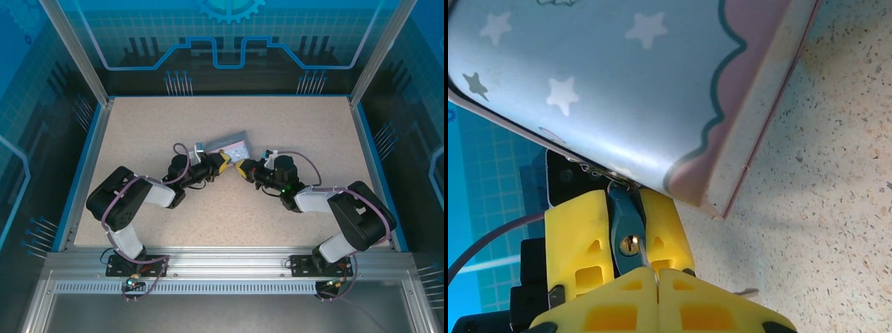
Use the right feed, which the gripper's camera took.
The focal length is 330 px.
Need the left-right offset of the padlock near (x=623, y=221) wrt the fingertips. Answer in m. 0.012 m to the left.
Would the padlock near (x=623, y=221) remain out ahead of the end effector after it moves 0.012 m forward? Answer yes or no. Yes.
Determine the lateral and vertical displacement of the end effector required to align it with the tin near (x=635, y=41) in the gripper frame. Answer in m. 0.004 m to the left, then 0.066 m up.
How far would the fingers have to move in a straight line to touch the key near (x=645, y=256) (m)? 0.025 m.
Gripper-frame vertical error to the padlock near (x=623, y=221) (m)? 0.004 m up.
